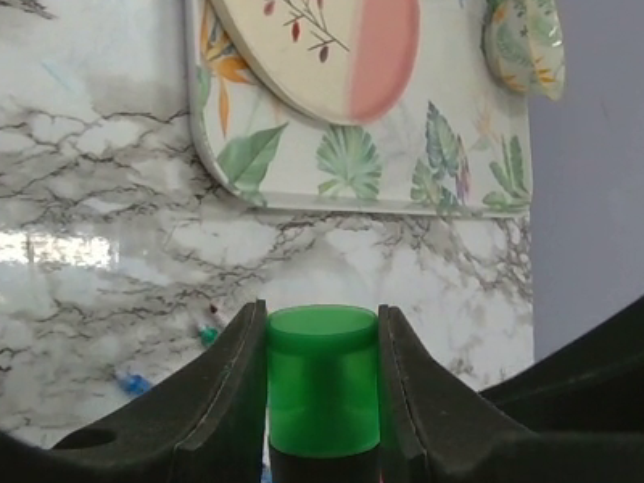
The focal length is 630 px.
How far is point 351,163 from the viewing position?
42.5 cm

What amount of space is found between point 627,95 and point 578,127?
6.1 centimetres

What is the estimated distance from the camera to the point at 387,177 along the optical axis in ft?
1.504

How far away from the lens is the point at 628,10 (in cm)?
69.9

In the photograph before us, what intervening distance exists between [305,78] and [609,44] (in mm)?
489

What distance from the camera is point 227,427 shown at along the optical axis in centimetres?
8.8

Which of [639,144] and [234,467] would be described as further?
[639,144]

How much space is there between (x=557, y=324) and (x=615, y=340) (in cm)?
57.4

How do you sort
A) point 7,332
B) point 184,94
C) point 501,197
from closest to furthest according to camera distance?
point 7,332 < point 184,94 < point 501,197

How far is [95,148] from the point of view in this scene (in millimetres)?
286

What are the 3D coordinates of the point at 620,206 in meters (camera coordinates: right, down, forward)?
(0.331, -0.038, 0.681)

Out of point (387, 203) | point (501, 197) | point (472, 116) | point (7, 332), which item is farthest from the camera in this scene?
point (501, 197)

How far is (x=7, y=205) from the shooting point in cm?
25.4

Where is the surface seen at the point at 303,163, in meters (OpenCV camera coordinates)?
(-0.011, -0.048, 0.389)

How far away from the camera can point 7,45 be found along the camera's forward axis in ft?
0.847

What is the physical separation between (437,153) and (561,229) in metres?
0.275

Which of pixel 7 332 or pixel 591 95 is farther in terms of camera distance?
pixel 591 95

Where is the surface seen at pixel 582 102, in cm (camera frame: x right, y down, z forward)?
(30.4, -16.2, 71.9)

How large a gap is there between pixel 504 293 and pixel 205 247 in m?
0.386

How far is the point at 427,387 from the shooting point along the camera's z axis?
9.4 cm

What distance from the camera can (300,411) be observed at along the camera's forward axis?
14.3 cm

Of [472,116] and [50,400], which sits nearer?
[50,400]

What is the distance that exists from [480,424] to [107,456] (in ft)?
0.146
